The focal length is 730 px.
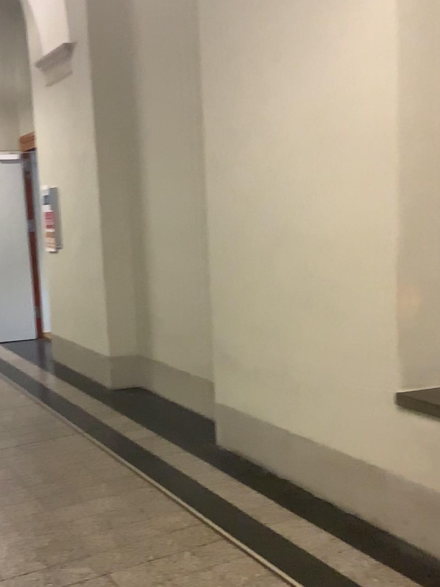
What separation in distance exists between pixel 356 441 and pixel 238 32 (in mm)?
2335

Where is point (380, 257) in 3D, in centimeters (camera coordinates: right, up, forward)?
(72, 16, 336)

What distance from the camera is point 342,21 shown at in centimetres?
344

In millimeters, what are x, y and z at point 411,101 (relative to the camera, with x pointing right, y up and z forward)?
(830, 833, 3237)

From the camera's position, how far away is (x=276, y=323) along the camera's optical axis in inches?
163

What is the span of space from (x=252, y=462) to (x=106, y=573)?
58.6 inches

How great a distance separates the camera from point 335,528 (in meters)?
3.52

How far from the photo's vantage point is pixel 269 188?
4.08 metres

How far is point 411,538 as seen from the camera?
3.34 meters

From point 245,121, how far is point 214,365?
1.58m

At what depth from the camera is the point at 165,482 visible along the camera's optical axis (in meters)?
4.17

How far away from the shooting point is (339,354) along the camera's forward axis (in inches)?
146

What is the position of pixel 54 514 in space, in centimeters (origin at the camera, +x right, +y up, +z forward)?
(-86, -114, 377)

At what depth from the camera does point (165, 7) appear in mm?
4862

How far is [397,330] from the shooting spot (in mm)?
3341

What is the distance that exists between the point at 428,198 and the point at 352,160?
401 mm
